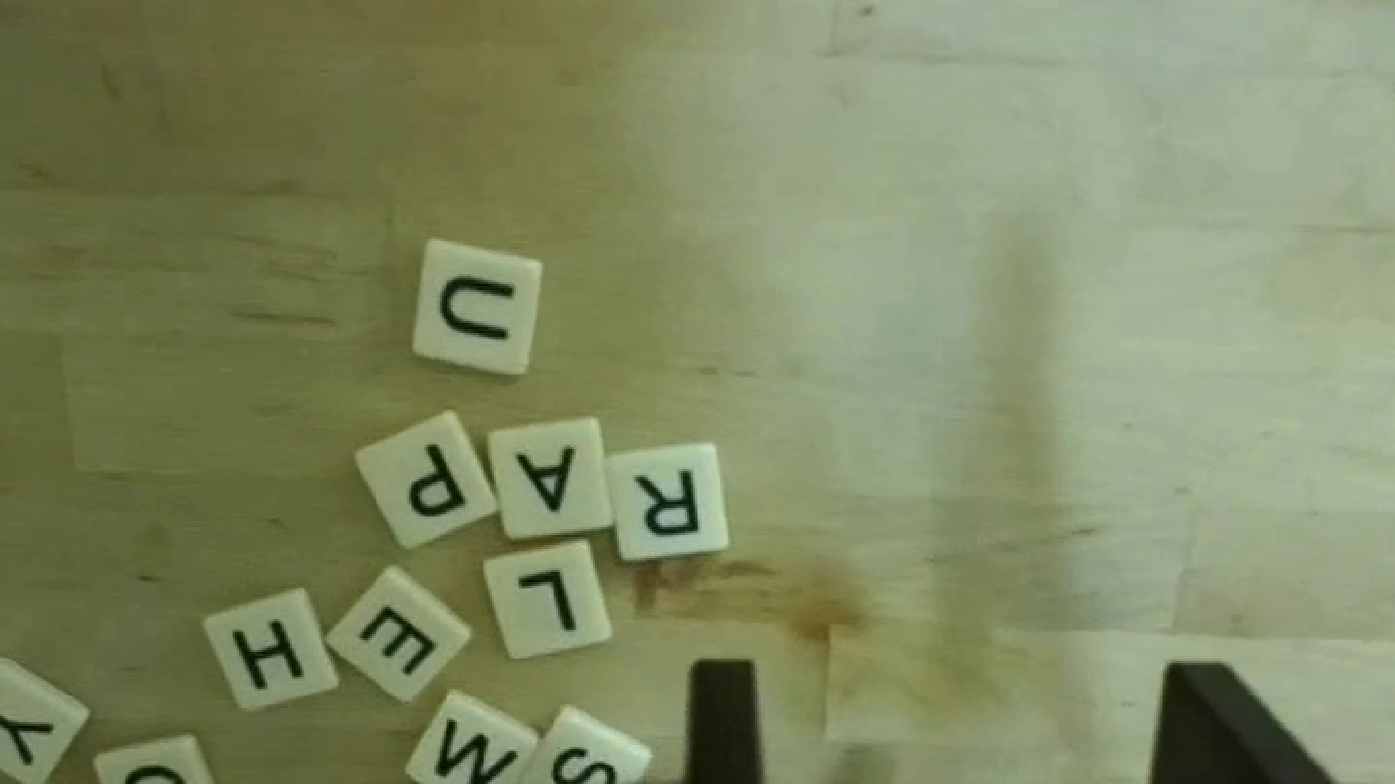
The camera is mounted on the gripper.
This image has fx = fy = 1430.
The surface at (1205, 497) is 0.000m above the work surface.
